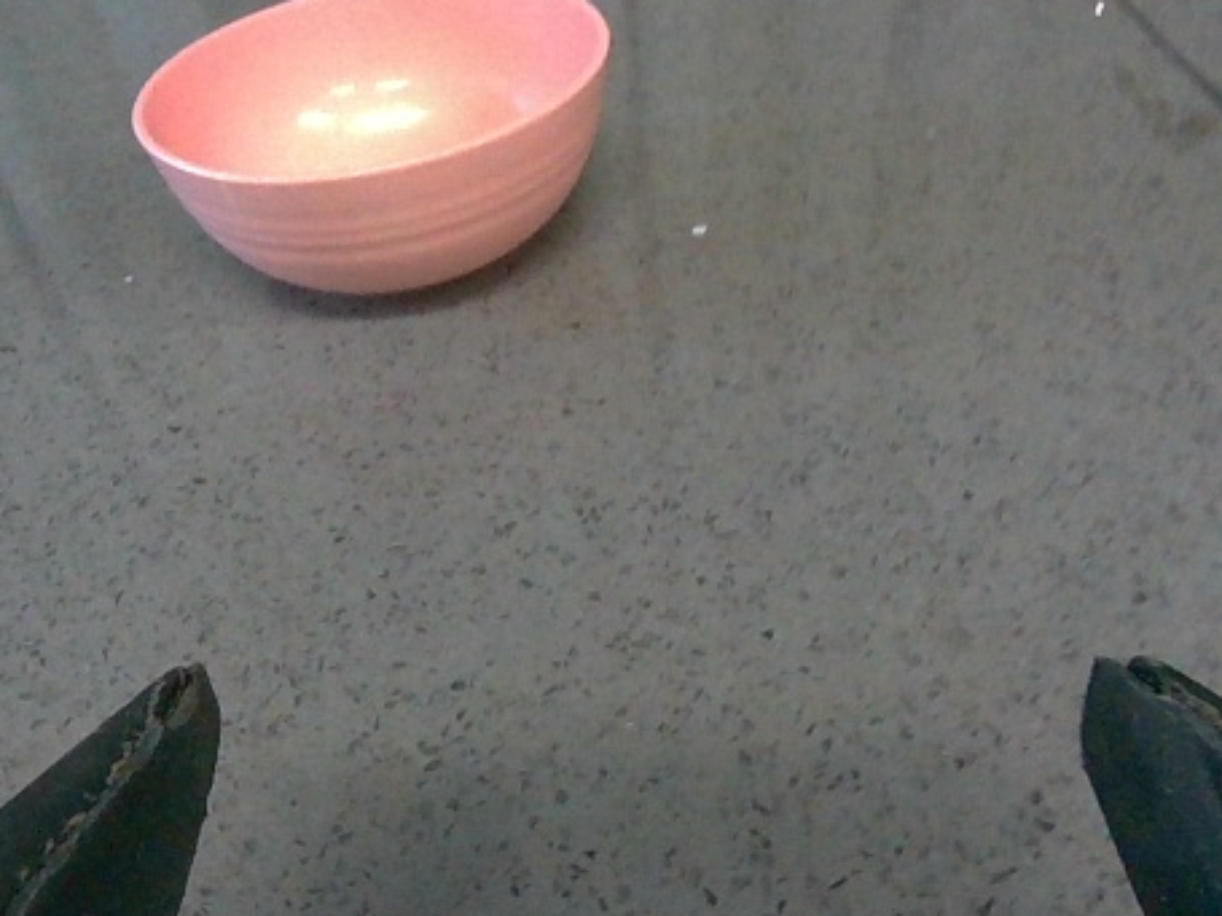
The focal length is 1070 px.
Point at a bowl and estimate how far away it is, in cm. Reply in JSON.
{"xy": [374, 124], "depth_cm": 36.3}
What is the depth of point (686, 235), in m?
0.315
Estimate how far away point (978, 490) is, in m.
0.227
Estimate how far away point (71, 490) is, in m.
0.265
